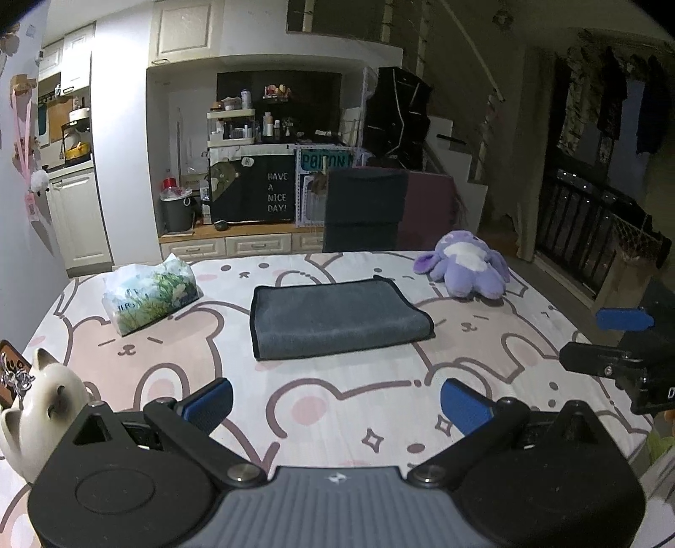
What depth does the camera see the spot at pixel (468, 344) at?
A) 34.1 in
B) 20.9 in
B
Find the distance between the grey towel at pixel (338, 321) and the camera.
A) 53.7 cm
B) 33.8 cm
A
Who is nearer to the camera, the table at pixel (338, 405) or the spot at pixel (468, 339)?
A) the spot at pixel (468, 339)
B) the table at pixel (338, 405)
B
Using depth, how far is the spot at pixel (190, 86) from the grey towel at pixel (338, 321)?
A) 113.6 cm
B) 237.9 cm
B
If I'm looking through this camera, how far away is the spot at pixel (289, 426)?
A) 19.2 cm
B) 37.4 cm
B
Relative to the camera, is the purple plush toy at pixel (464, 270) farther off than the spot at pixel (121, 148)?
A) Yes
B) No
B
